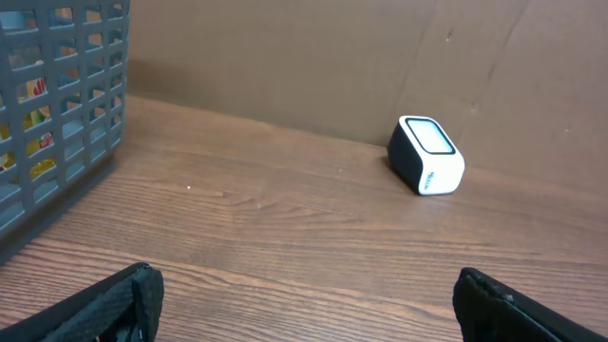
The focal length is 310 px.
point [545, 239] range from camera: 45.7cm
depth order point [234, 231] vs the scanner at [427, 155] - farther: The scanner at [427, 155]
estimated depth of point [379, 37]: 54.0cm
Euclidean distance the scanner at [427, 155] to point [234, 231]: 31.2cm
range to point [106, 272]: 26.7cm
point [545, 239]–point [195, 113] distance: 62.3cm
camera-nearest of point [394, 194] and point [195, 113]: Point [394, 194]
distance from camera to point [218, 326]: 24.8cm
